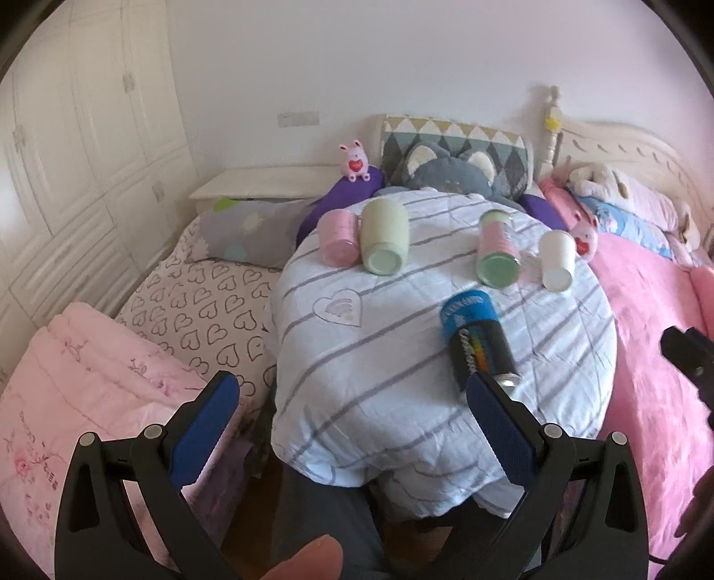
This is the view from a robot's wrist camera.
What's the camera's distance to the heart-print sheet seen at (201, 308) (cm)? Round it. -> 97 centimeters
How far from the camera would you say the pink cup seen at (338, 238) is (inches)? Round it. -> 15 inches
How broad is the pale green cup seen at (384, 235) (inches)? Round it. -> 3 inches
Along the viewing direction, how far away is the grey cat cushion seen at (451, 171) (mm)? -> 945 millimeters
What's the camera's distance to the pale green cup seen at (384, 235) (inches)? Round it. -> 14 inches
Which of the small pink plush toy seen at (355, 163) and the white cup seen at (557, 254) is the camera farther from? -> the small pink plush toy
